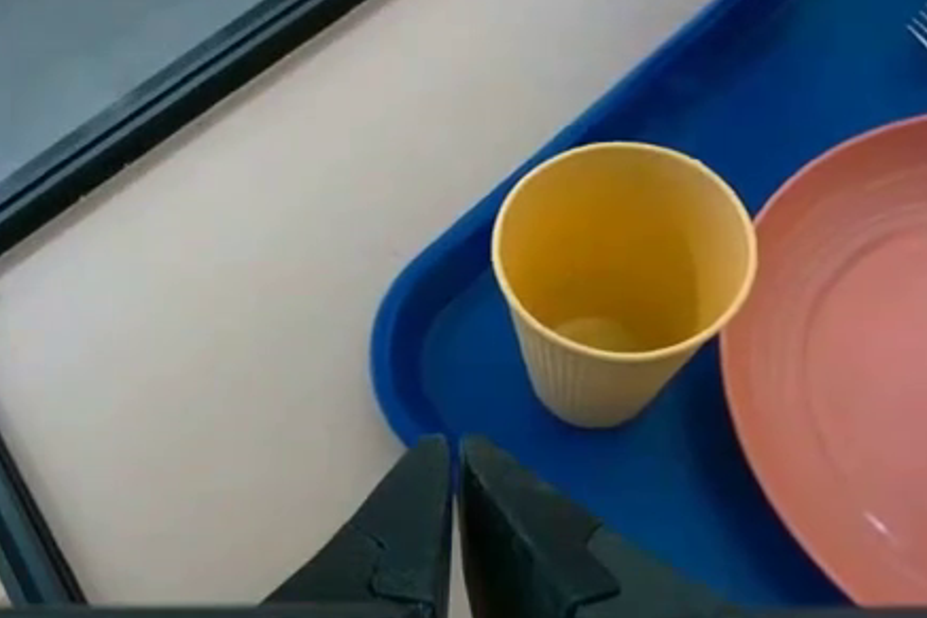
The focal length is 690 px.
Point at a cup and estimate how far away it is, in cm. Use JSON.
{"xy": [620, 275], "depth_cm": 31.4}
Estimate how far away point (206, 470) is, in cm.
37.4
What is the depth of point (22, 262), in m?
0.447
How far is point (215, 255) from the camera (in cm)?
42.9
